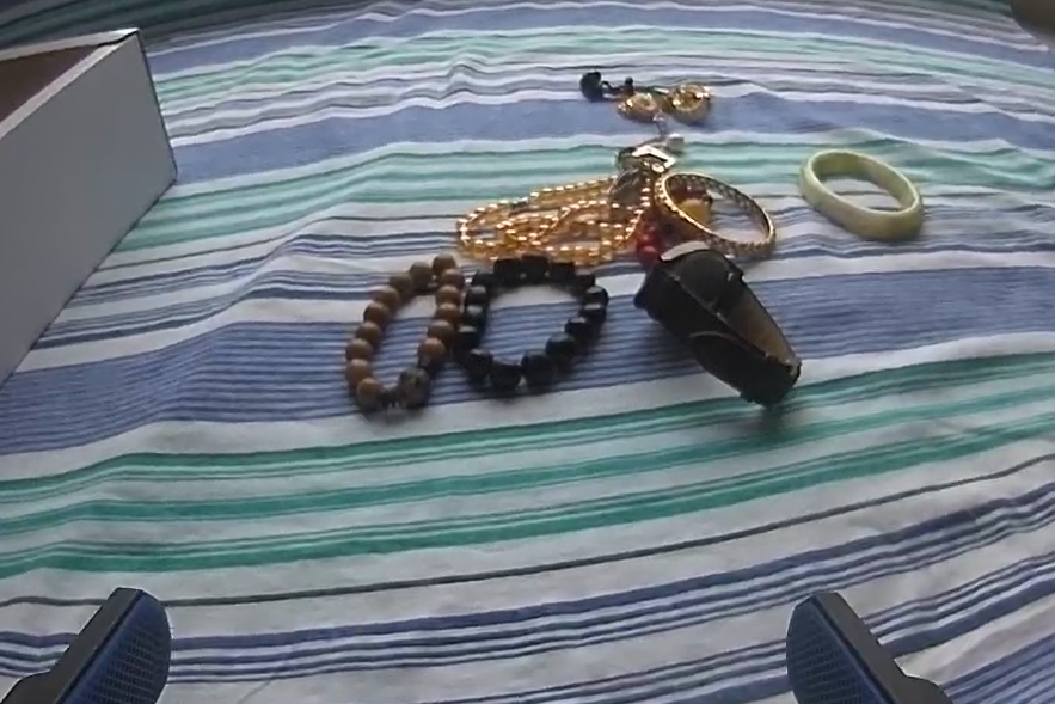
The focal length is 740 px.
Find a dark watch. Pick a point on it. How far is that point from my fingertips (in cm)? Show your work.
Where the fingertips would meet: pixel (478, 579), depth ≈ 13.1 cm
Dark watch: pixel (695, 289), depth ≈ 28.9 cm
Ahead = object depth - fingertip depth = 28.9 - 13.1 = 15.8 cm
Right of the fingertips ≈ 8.7 cm
Down from the fingertips ≈ -7.4 cm
Straight-line distance = √(ahead² + right² + down²) = √(15.8² + 8.7² + (-7.4)²) = 19.5 cm
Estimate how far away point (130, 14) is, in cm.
62.9
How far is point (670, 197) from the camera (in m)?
0.366
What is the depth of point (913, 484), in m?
0.249
